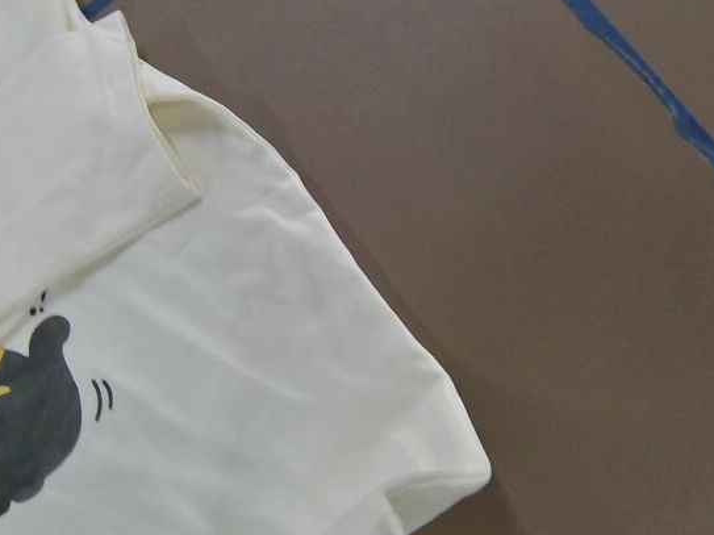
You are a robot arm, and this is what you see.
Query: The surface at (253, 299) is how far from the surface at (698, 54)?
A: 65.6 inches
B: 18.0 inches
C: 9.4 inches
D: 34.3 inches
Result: C
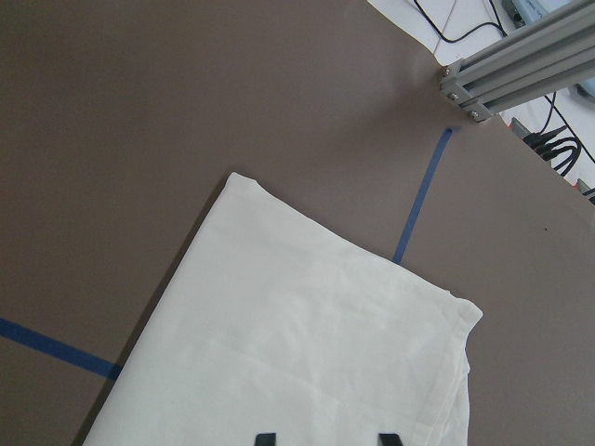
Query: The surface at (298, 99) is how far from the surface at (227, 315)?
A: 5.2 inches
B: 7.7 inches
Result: B
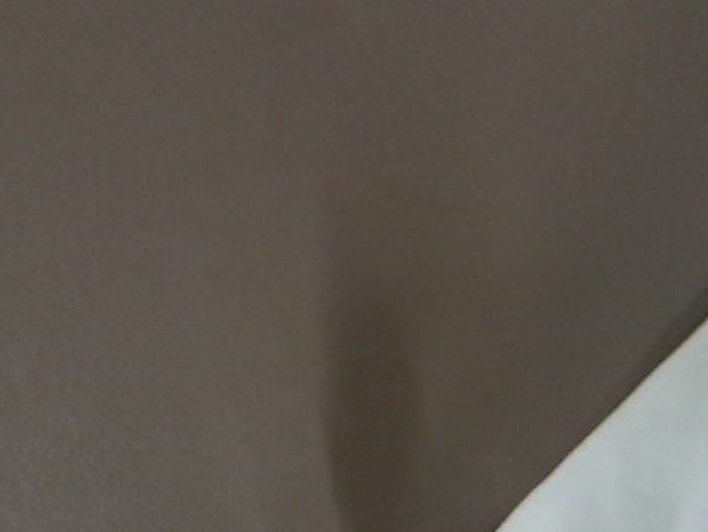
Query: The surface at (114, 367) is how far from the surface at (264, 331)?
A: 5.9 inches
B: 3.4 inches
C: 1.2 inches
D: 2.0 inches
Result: C
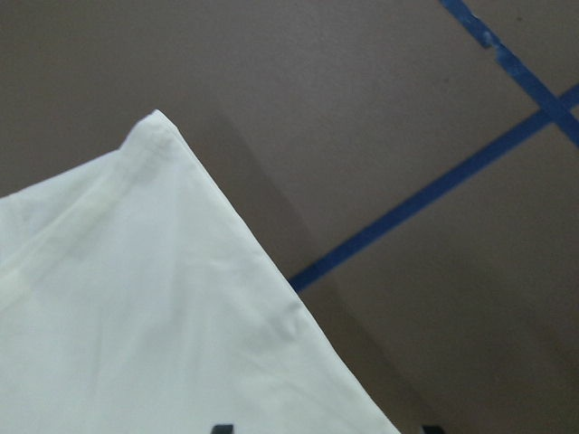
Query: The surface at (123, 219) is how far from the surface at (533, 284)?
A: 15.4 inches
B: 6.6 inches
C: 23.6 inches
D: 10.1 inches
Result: D
